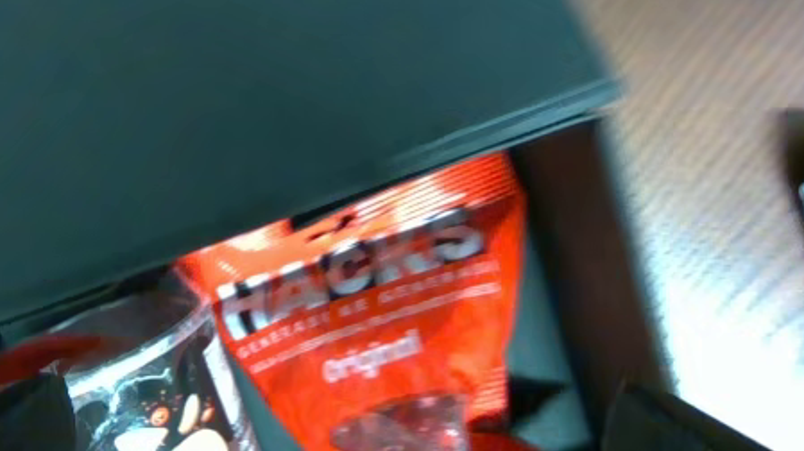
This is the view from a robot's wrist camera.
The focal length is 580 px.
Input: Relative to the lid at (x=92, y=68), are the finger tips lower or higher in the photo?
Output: lower
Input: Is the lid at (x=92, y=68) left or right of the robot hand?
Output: left
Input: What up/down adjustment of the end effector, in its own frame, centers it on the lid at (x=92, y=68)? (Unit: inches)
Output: up by 1.6 inches
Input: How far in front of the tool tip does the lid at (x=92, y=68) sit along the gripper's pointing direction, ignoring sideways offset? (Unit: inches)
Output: approx. 2.5 inches
